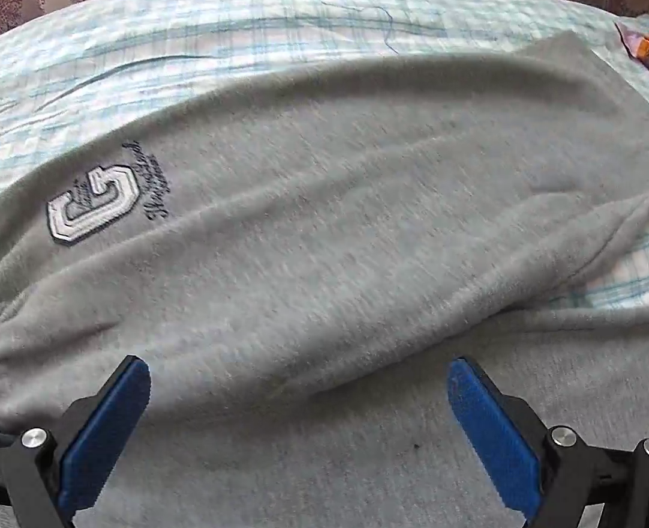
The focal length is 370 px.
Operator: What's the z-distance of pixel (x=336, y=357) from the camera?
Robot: 15.0cm.
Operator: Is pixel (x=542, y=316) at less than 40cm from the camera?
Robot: Yes.
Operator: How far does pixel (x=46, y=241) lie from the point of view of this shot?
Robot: 18.5cm.
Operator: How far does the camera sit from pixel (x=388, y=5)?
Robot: 33.8cm.
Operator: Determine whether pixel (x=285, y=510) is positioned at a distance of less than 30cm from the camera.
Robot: Yes.
